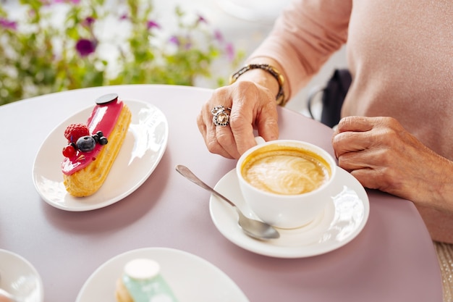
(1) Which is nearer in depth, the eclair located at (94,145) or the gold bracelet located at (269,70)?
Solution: eclair
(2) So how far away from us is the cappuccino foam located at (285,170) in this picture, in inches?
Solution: 25.5
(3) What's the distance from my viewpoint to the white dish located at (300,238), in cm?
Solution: 62.4
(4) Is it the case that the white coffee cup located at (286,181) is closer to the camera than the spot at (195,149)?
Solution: yes
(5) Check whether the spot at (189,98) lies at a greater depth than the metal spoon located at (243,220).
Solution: yes
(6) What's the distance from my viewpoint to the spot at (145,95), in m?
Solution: 0.888
